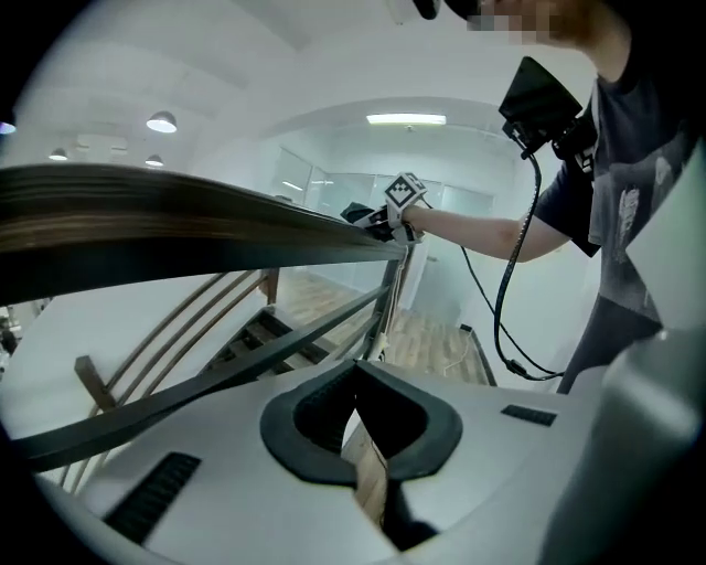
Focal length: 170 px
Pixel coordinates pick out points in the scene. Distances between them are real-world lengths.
- How far is the point at (415, 294) to the point at (366, 159)?
- 2.78 m
- How far is the point at (331, 285) to the point at (329, 270)?
- 0.46 m
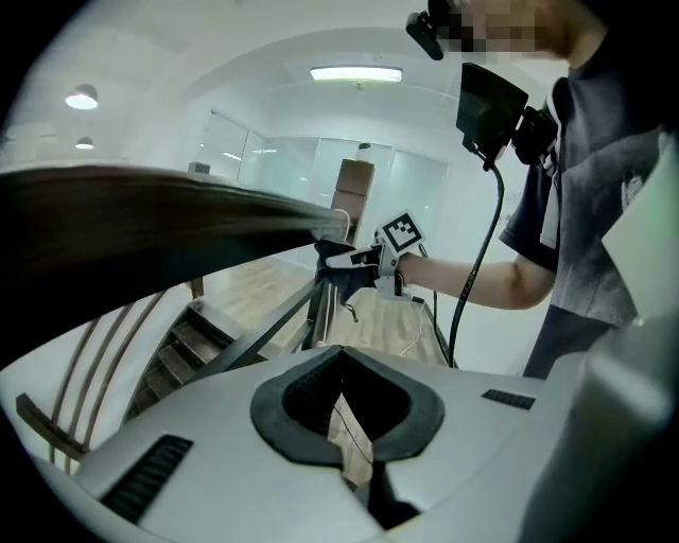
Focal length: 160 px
- How far is the point at (257, 251) to the point at (406, 203)?
- 2.56 m
- How far is the point at (371, 281) to the point at (481, 318)?
- 1.48 m
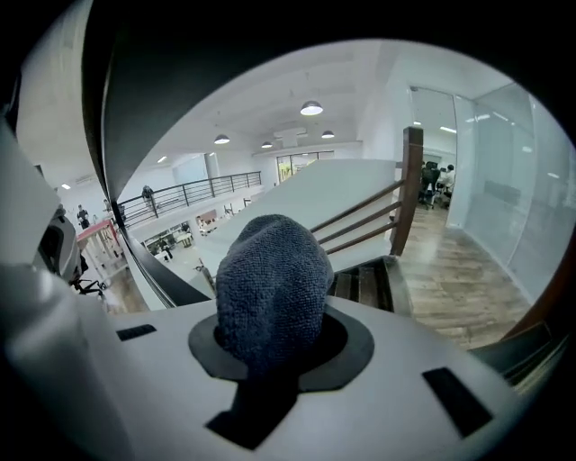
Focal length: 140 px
- How far is the point at (379, 200) to the point at (345, 174)?
- 0.43 m
- How far is the point at (175, 140) to the point at (247, 102)?
- 2.66 m
